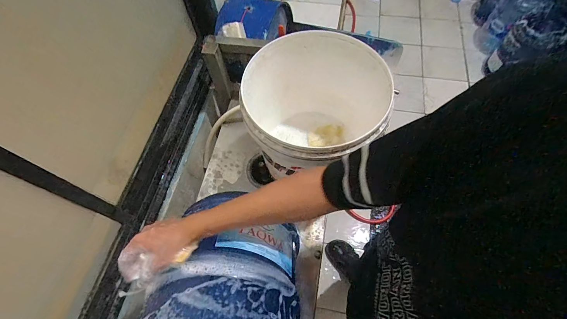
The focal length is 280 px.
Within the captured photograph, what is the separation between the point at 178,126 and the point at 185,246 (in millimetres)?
547

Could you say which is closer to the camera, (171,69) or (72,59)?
(72,59)

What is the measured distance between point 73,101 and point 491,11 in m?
2.363

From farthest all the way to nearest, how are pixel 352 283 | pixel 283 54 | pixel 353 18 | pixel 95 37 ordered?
pixel 353 18
pixel 352 283
pixel 95 37
pixel 283 54

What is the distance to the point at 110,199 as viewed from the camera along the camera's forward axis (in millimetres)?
1037

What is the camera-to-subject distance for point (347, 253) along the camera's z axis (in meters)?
1.326

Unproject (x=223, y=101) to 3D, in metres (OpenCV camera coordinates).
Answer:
(-0.216, -0.209, 1.009)

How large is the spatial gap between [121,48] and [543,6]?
2.151 meters

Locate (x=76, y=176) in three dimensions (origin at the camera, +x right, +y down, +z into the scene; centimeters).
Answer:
(-71.3, 5.9, 96.0)

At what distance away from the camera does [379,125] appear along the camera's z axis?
0.514m

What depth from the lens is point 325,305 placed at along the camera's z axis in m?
1.288

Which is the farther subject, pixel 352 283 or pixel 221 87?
pixel 352 283

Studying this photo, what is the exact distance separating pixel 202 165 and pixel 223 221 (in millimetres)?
607

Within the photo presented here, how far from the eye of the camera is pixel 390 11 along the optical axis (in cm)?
214.5

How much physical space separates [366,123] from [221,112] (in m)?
0.537

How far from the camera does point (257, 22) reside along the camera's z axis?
34.27 inches

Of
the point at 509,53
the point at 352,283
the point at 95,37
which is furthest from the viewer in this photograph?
the point at 509,53

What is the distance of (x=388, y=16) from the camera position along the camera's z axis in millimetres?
2145

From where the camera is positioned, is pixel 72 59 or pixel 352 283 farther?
pixel 352 283

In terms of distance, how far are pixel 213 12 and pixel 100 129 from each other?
1.901 feet

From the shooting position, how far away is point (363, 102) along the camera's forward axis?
0.748 meters

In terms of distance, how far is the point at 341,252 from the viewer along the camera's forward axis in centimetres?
132.8

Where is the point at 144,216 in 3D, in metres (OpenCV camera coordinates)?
(-0.372, 0.151, 0.745)
